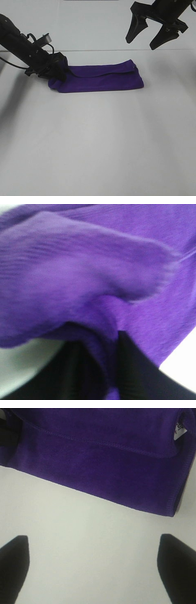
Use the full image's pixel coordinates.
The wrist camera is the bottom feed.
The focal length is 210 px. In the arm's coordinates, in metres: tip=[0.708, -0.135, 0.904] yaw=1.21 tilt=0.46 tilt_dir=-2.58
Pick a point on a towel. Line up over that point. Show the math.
Towel: pixel (96, 456)
Going straight down, the gripper lands at: (136, 509)
Error right in the image ≈ -0.056 m
Error up in the image ≈ 0.069 m
Image right, in the arm's axes = (cos(yaw), sin(yaw)) = (cos(1.21), sin(1.21)) = (0.353, 0.936)
Image up, in the arm's axes = (-sin(yaw), cos(yaw)) = (-0.936, 0.353)
Move = error right × image right + error up × image up = -0.056 × (0.353, 0.936) + 0.069 × (-0.936, 0.353) = (-0.084, -0.028) m
New position = tip + move = (0.708, -0.135) + (-0.084, -0.028) = (0.624, -0.163) m
Distance to move = √((-0.084)² + (-0.028)²) = 0.089 m
Lined up before the move (within 0.02 m)? 0.089 ≥ 0.02, so no
